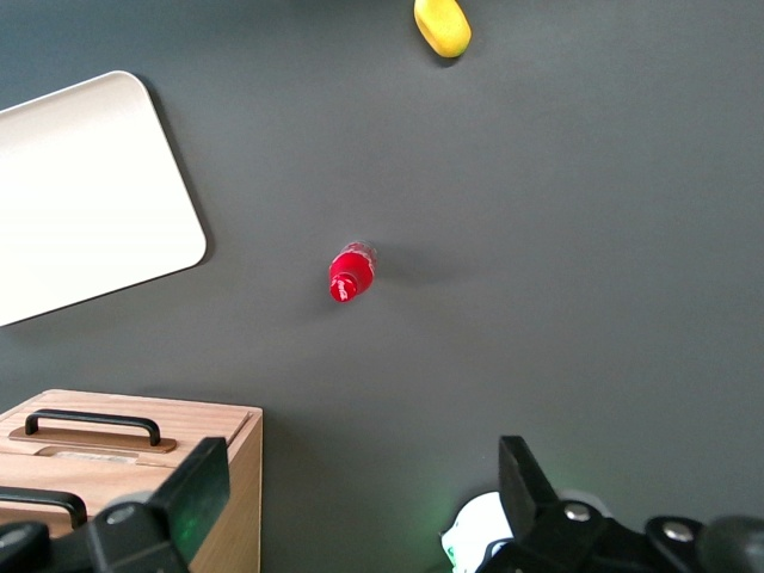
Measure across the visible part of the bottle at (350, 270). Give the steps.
Physical size ≈ 5.0 cm
Endpoints: (334, 260), (370, 284)
Size in pixels = sqrt((370 - 334)^2 + (284 - 260)^2) = 43 px
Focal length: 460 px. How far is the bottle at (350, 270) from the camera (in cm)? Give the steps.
Depth = focal length * physical size / size in pixels = 460 * 5.0 / 43 = 53.5 cm
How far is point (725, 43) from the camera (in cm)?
57.6
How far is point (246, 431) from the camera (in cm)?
63.6
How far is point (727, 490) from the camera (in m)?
0.72
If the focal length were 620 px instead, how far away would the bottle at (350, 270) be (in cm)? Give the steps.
Depth = focal length * physical size / size in pixels = 620 * 5.0 / 43 = 72.1 cm
